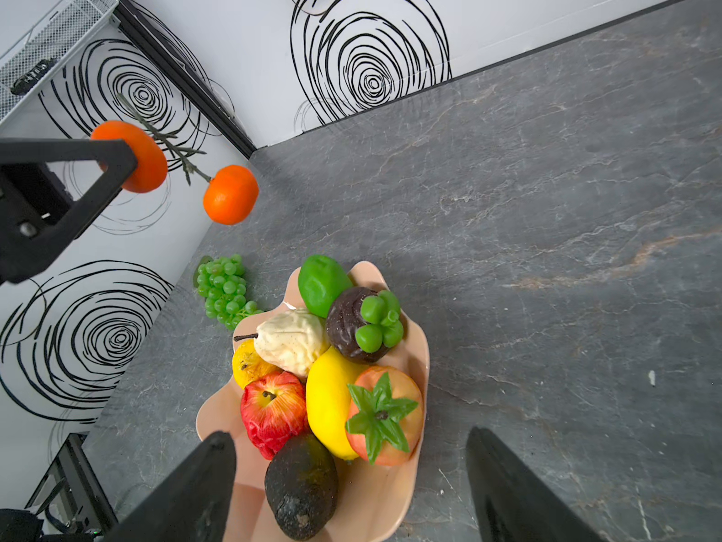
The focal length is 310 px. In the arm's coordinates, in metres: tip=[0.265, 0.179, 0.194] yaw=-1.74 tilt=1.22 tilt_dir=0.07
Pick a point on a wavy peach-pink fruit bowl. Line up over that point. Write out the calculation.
Wavy peach-pink fruit bowl: pixel (366, 495)
Spot straight below the gripper: (488, 494)
Error right in the image ≈ -0.083 m
Error up in the image ≈ 0.001 m
Image right, in the arm's axes = (cos(yaw), sin(yaw)) = (cos(-1.74), sin(-1.74)) = (-0.168, -0.986)
Image up, in the arm's axes = (-sin(yaw), cos(yaw)) = (0.986, -0.168)
Move = error right * image right + error up * image up = -0.083 * (-0.168, -0.986) + 0.001 * (0.986, -0.168) = (0.015, 0.082) m
New position = tip + move = (0.265, 0.179) + (0.015, 0.082) = (0.280, 0.261) m
Distance to move = sqrt(0.015^2 + 0.082^2) = 0.083 m
Lined up before the move (within 0.02 m)? 0.083 >= 0.02, so no
